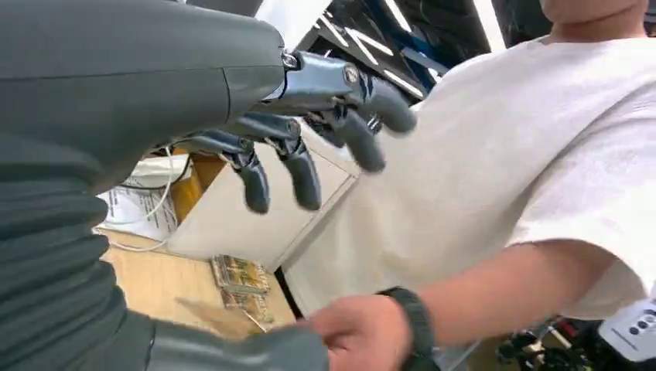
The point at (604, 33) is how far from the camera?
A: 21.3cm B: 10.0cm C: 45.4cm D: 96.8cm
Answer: C
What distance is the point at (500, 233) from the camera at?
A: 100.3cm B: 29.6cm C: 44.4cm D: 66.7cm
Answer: C
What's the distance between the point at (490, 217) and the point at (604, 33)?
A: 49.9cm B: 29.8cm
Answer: B
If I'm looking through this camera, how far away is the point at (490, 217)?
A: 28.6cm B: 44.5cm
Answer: B
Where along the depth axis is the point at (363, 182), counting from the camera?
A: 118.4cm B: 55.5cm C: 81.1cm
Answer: B
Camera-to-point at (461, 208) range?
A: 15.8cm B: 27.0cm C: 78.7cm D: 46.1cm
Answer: D
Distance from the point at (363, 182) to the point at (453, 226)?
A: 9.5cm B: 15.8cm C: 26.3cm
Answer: B
